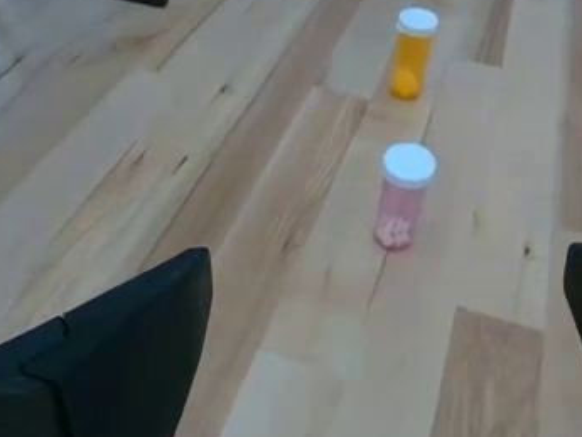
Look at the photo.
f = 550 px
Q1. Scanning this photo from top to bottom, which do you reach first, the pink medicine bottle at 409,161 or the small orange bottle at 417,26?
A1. the small orange bottle

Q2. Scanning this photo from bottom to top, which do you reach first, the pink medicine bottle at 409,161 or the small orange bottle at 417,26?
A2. the pink medicine bottle

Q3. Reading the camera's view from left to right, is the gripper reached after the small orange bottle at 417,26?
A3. no

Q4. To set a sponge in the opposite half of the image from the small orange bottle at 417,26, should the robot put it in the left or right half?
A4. left

